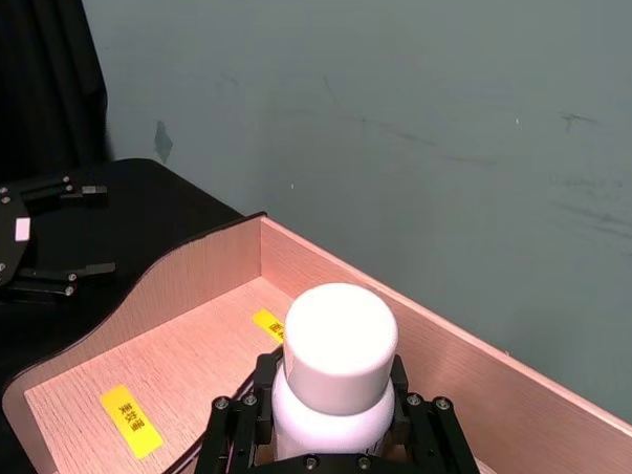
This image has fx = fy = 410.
Find the distance between pixel x=305, y=175 and the camera. A rough figure will do.
It's 481 millimetres away.
Please report the distance between the lens and pixel x=481, y=280. A rough figure will do.
I'd say 362 millimetres.
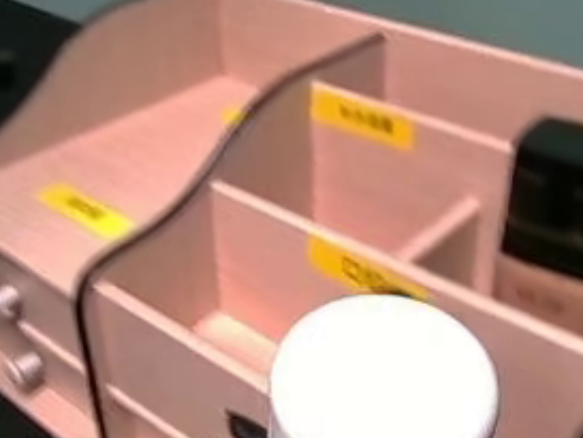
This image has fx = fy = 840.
Find the distance between pixel x=415, y=400 and the camera. A rough figure will do.
It's 121 millimetres away.
Please report the distance between the lens and pixel x=39, y=424. A rough figure will do.
I'd say 355 millimetres.
